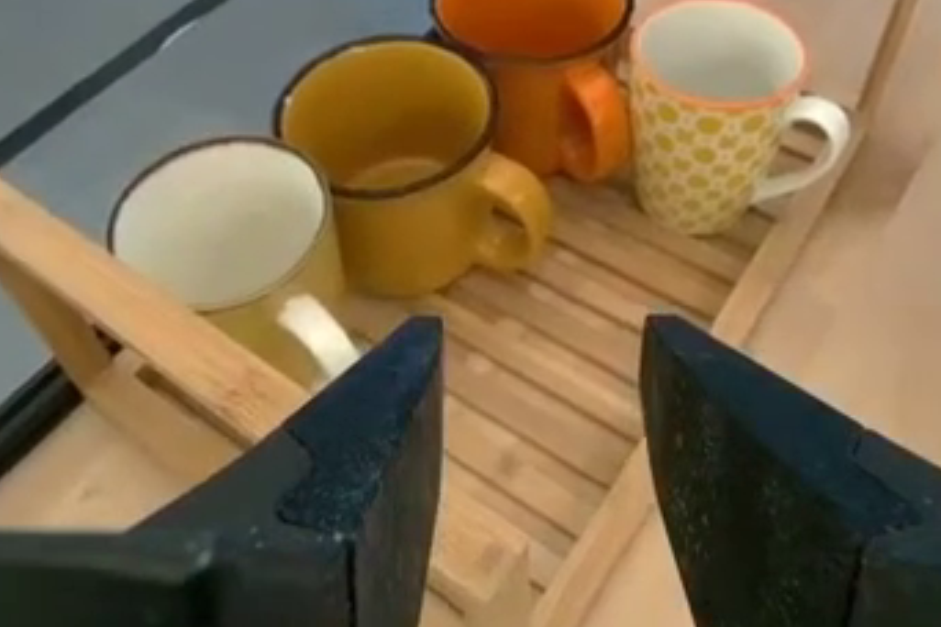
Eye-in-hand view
- In a horizontally flipped copy of this image, which side of the orange mug at x=529, y=34 would the white mug at x=229, y=226 be on, right or left?
(A) right
(B) left
- (A)
- After a quarter turn clockwise of the image, which of the orange mug at x=529, y=34 or the white mug at x=229, y=226 lies closer to the left edge?
(A) the white mug
(B) the orange mug
- (A)
- Is the orange mug at x=529, y=34's pixel column index in the image lower than the white mug at x=229, y=226's?
(A) no
(B) yes
- (A)
